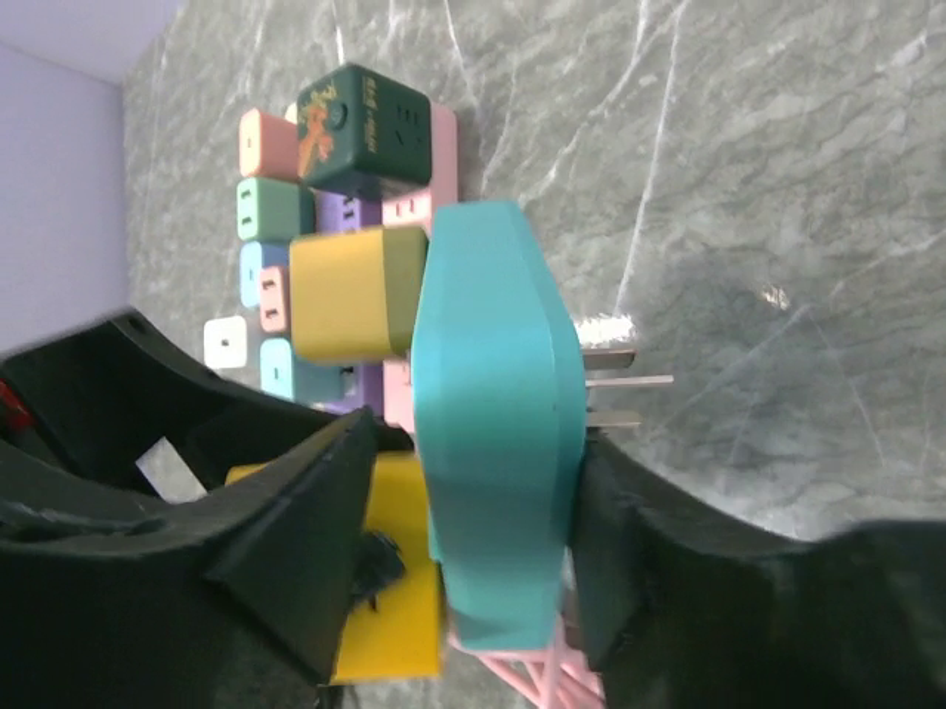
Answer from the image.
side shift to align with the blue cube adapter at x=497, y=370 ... Right 0.8 cm.
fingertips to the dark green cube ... 20.3 cm.
